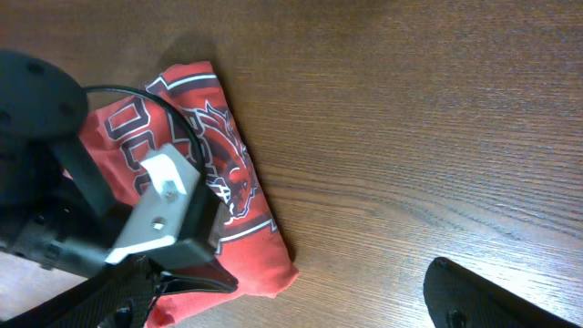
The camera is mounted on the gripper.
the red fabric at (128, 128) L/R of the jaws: left
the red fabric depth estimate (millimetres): 265
